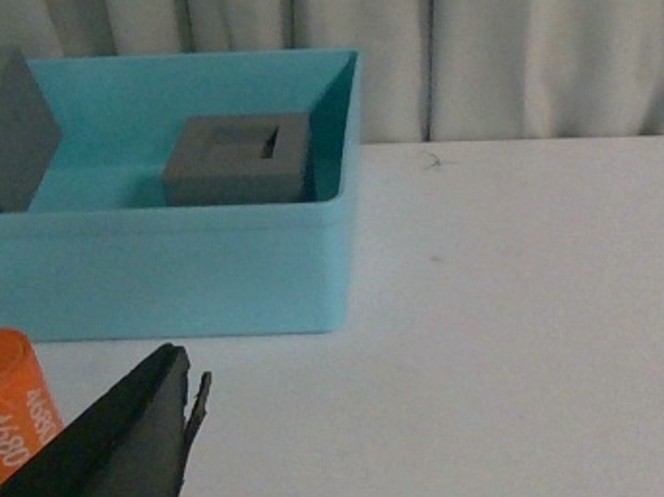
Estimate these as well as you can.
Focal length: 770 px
depth from camera for the surface at [8, 122]
(Unit: cm) Just the number. -> 50.4
Is the gap between the camera and the surface at [595, 308] smaller than 80 centimetres? Return a boolean. -> true
Estimate the distance from the camera to the surface at [380, 115]. (Unit: cm) Just the number. -> 68.0
Report the depth value at the surface at [262, 443]. (Unit: cm) Just the number. -> 43.6
distance from camera to the surface at [583, 29]? (Unit: cm) Just the number. -> 61.5
Is the surface at [287, 47] at a shallower depth than the surface at [661, 385]? Return a boolean. -> false
